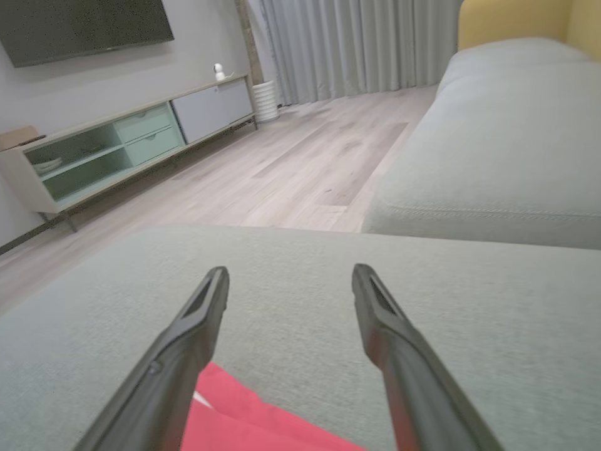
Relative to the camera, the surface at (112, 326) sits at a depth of 31.1 centimetres.
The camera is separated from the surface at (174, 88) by 260.9 centimetres.
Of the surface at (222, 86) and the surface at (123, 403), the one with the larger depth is the surface at (222, 86).
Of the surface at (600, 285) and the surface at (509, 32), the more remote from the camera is the surface at (509, 32).
